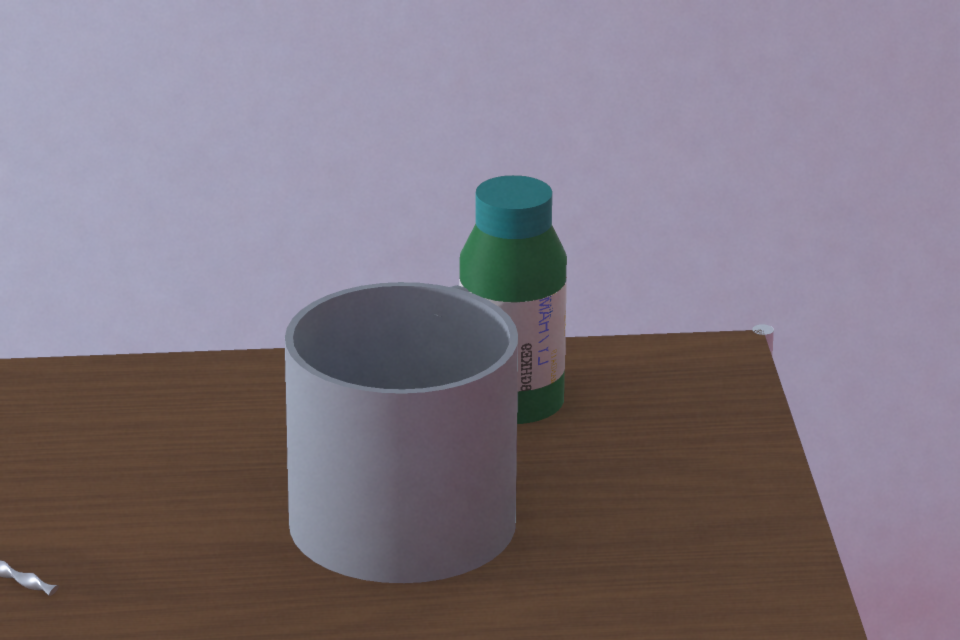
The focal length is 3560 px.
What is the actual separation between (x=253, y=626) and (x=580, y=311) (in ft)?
3.021

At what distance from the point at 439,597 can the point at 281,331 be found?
864 millimetres

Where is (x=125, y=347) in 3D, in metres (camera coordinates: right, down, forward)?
(-0.213, 0.017, 2.140)

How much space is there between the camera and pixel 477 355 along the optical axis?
1347mm

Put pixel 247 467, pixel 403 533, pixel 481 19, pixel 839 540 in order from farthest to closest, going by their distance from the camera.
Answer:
1. pixel 839 540
2. pixel 481 19
3. pixel 247 467
4. pixel 403 533

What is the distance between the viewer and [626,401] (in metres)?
1.432

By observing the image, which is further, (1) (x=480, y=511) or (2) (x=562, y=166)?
(2) (x=562, y=166)

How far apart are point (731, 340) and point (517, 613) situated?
22.7cm

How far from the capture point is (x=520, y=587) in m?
1.309

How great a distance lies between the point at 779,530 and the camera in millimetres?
1346

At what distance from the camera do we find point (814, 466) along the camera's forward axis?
2273mm

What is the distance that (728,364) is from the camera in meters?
1.460

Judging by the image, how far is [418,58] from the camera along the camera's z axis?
2.087 metres

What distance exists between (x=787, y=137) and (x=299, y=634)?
0.939 meters

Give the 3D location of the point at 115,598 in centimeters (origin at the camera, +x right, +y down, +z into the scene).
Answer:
(-13.3, 10.2, 130.1)

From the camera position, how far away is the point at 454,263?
2155mm
